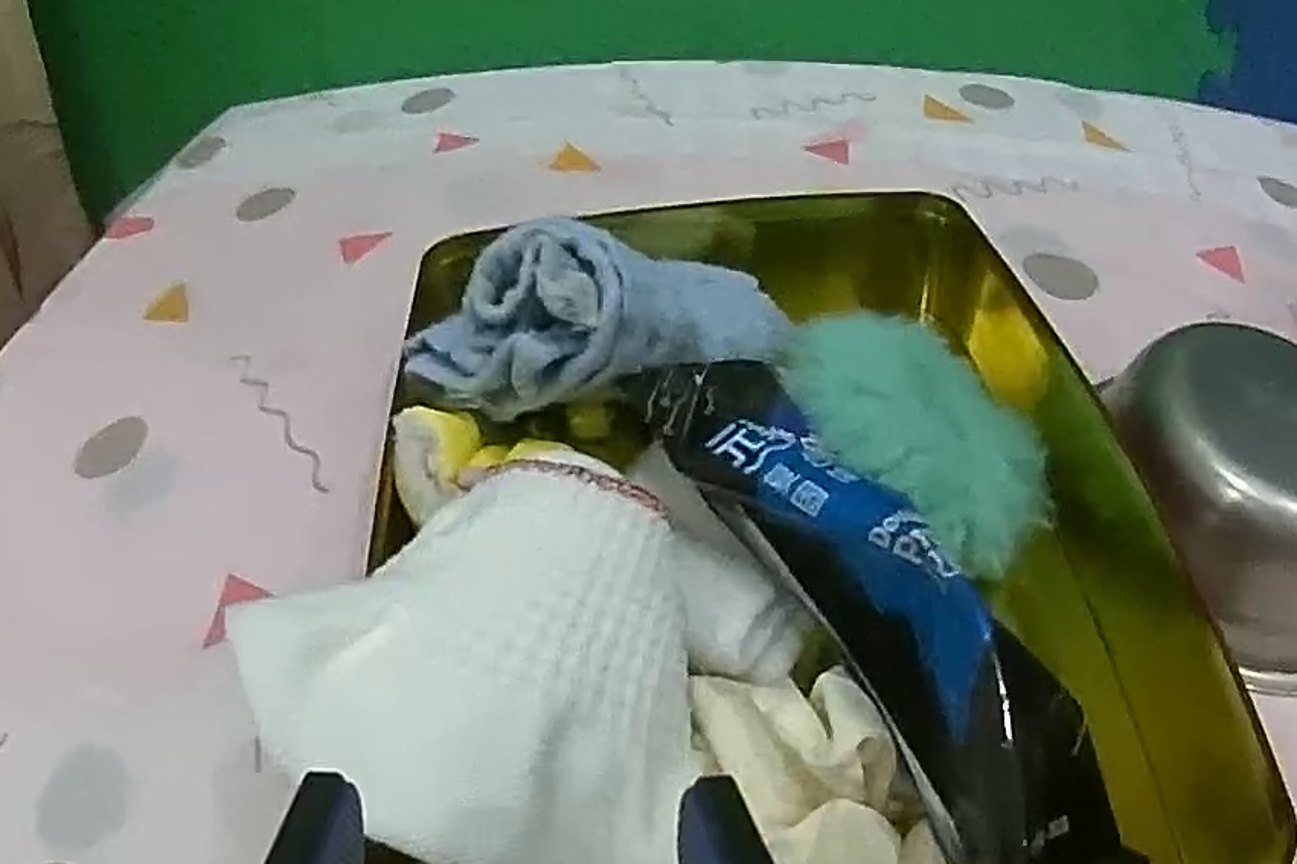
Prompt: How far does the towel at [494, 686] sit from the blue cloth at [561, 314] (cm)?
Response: 8.9

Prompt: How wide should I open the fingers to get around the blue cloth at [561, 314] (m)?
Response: 0.040

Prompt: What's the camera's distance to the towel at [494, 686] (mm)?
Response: 159

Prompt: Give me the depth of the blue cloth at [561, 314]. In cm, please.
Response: 20.5

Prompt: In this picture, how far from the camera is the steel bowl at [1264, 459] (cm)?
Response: 18.7

